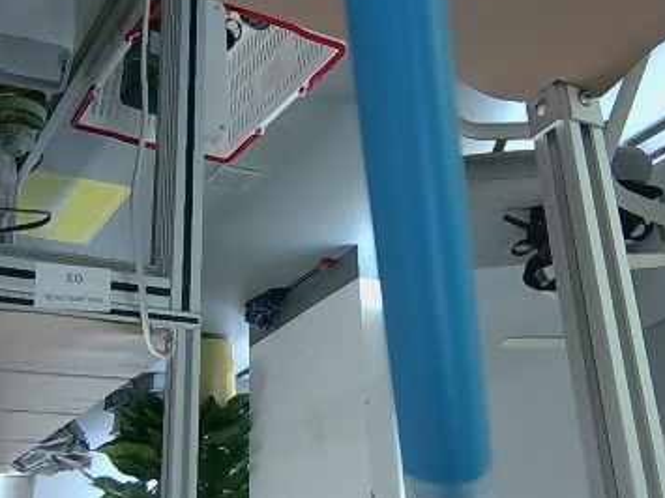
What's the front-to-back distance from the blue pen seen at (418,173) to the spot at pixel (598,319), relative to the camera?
36.0 cm

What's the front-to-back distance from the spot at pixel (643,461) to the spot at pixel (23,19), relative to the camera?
102.0 cm

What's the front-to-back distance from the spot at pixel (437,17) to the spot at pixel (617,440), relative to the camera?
34.4 cm

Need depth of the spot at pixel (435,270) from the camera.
11.5 cm

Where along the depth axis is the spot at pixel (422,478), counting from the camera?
12.4 cm

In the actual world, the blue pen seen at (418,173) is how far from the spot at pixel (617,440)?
38.5 cm

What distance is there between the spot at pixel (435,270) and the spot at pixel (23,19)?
151.7 cm

